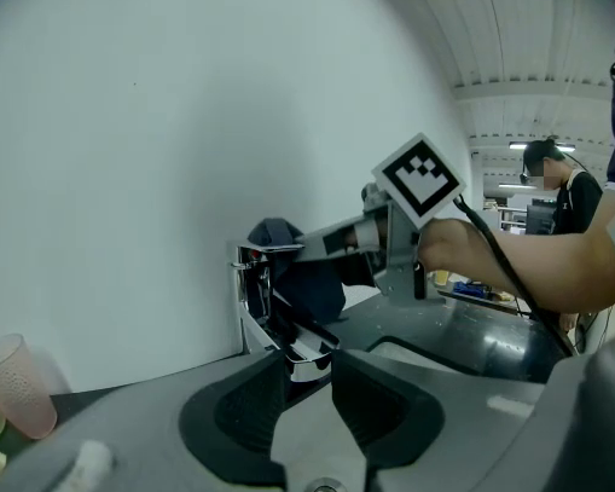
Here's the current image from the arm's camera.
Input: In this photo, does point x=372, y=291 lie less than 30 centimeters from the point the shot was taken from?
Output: no
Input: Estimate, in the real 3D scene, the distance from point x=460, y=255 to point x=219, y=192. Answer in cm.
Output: 29.1
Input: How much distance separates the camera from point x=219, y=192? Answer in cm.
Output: 22.3
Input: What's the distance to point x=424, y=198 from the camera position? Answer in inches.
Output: 5.4
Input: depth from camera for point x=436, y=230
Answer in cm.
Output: 16.3
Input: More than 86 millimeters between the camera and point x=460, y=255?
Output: yes
